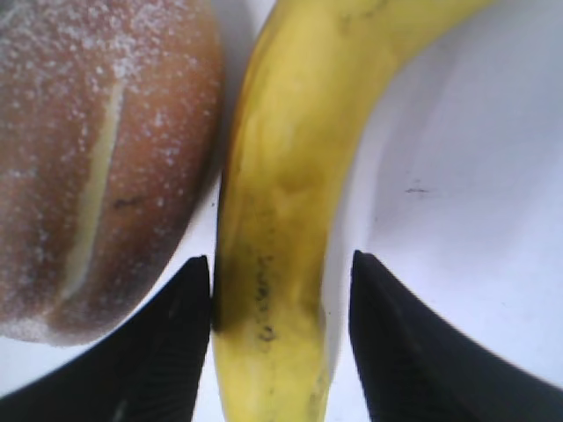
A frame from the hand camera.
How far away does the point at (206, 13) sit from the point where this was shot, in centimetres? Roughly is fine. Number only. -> 11
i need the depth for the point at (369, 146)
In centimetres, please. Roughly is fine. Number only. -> 14
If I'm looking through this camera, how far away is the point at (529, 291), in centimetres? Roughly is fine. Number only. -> 14
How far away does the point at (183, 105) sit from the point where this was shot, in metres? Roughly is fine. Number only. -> 0.10
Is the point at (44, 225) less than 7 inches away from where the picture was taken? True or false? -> true
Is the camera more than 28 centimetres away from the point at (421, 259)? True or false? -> false
